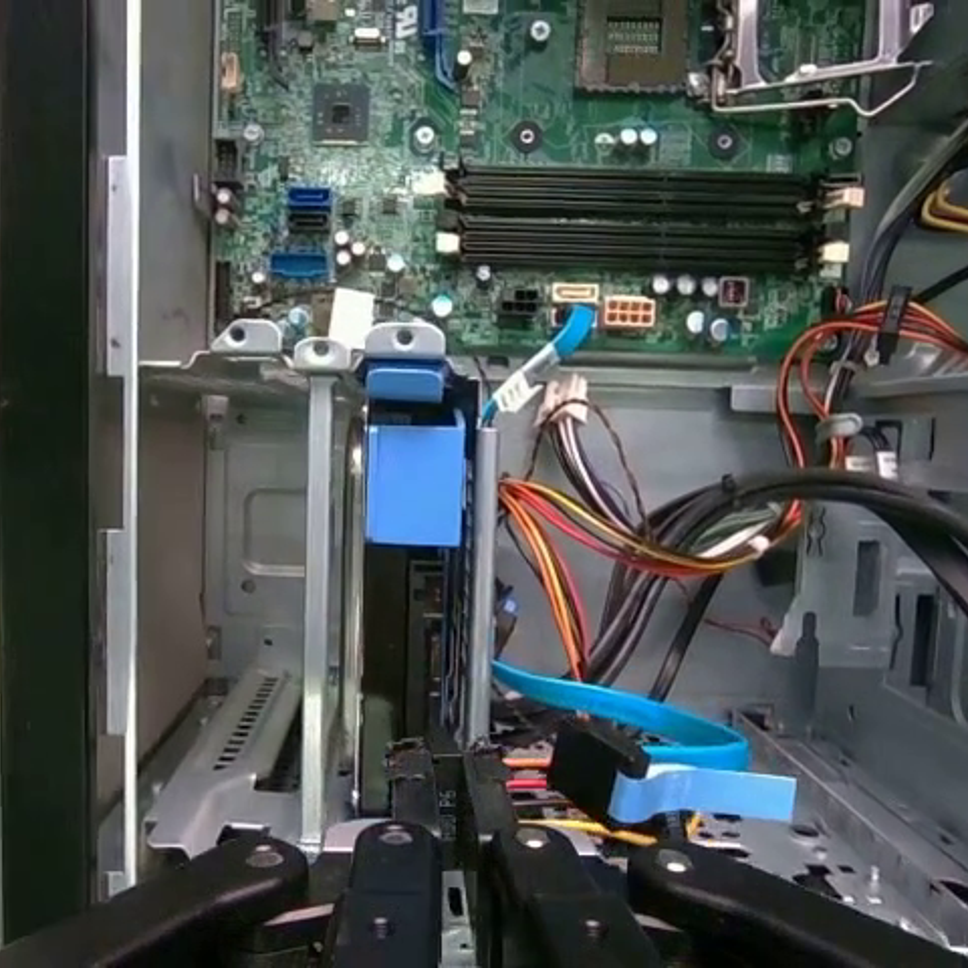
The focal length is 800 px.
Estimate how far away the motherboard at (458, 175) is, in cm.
29.6
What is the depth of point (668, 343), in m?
0.308
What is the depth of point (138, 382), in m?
0.166
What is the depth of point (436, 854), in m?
0.106
